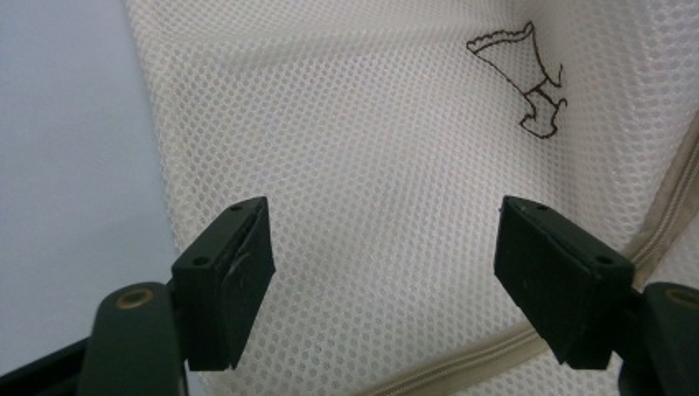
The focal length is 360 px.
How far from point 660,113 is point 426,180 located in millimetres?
110

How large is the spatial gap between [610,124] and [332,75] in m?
0.141

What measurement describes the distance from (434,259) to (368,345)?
0.047 metres

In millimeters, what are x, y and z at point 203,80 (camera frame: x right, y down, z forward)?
(-68, -55, 165)

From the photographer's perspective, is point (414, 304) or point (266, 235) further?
point (414, 304)

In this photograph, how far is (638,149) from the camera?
169 mm

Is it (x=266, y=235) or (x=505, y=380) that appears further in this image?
(x=505, y=380)

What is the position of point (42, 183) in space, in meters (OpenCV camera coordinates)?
(-0.122, -0.006, 0.141)

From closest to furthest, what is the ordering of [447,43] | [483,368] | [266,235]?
[266,235]
[483,368]
[447,43]

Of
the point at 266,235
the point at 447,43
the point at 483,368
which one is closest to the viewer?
the point at 266,235

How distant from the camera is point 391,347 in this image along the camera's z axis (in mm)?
144

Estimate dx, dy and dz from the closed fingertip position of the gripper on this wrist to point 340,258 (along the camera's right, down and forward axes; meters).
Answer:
(-0.014, 0.018, 0.040)

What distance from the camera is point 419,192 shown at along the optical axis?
0.559 ft

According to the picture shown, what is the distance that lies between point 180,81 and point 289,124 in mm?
53

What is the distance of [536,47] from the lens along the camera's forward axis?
8.54 inches

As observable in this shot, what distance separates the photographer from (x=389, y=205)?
0.542ft

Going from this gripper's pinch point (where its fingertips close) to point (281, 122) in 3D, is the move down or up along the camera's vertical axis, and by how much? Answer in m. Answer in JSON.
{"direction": "up", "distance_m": 0.043}

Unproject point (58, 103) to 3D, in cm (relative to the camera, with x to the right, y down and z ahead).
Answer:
(-12.6, -4.1, 15.4)

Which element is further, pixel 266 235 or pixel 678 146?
pixel 678 146

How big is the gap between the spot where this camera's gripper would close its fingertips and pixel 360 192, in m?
0.052

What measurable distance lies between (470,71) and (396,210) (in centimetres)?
10.1

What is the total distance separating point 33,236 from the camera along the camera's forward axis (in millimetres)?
133

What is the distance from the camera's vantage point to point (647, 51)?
15.9cm

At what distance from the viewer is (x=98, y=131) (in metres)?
0.152

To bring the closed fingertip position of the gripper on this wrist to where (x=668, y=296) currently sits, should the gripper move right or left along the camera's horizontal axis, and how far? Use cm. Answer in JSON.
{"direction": "right", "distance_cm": 4.7}

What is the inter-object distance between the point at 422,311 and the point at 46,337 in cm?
13.6

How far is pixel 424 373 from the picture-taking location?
14.3cm
